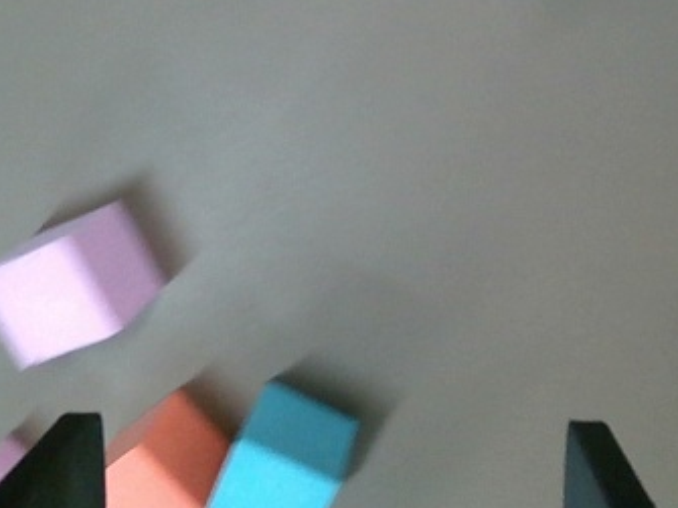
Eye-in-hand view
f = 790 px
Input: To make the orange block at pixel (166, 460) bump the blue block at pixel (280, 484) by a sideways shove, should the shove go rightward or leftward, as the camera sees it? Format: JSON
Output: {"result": "rightward"}
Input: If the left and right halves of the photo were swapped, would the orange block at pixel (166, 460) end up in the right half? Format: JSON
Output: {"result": "yes"}
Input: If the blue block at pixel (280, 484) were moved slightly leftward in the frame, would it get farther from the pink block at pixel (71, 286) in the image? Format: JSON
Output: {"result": "no"}
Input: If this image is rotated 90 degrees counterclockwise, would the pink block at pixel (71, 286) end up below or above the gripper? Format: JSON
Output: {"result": "below"}
